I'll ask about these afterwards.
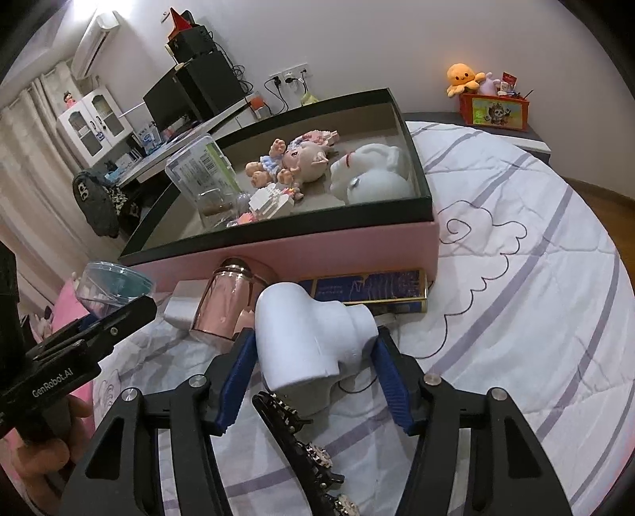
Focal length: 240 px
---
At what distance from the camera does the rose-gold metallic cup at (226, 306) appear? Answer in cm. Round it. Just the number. 13
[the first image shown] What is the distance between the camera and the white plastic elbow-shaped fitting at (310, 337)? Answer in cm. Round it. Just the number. 9
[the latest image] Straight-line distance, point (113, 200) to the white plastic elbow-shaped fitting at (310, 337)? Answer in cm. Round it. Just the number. 194
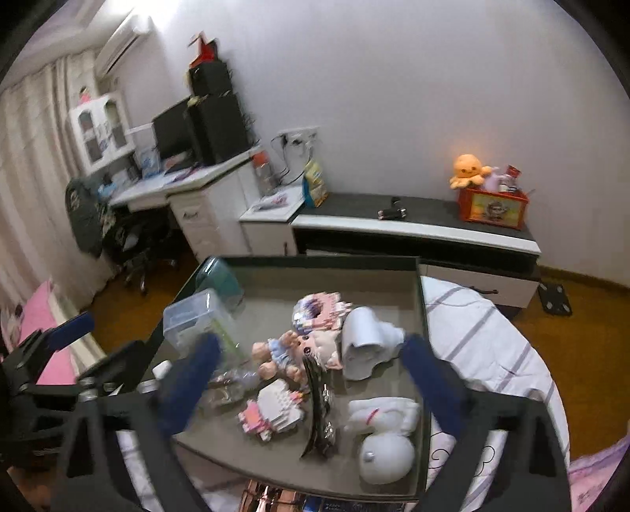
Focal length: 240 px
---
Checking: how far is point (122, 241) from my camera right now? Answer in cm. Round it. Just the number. 137
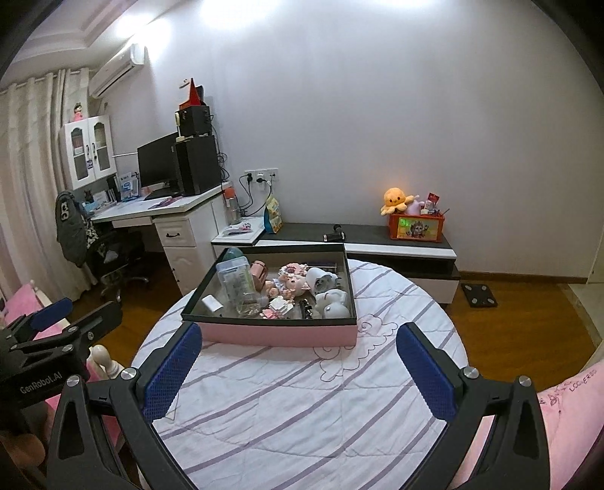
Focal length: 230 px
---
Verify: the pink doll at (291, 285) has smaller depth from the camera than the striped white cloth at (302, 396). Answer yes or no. No.
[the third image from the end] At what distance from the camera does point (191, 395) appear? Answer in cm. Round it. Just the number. 7
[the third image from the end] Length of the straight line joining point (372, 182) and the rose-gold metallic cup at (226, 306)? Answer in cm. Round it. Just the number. 10
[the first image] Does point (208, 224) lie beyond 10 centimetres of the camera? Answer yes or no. Yes.
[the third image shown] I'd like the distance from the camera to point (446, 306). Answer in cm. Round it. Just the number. 126
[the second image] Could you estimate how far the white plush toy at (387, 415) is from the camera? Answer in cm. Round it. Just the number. 14
